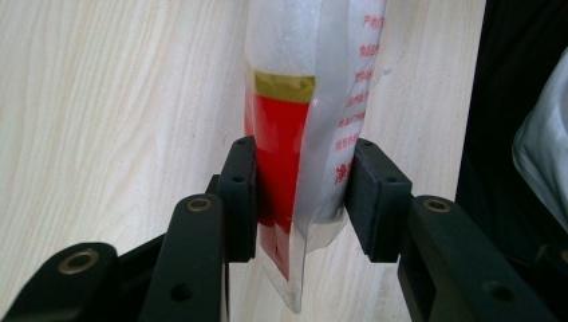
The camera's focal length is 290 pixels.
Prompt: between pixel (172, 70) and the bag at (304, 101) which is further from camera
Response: Pixel (172, 70).

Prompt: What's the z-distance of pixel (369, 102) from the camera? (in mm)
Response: 228 millimeters.

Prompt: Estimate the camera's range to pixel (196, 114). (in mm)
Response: 234 millimeters.

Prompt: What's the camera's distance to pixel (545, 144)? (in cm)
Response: 25.1 centimeters.

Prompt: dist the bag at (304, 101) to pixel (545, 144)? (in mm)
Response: 287 millimeters.

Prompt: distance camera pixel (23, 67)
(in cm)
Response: 24.9 centimeters.

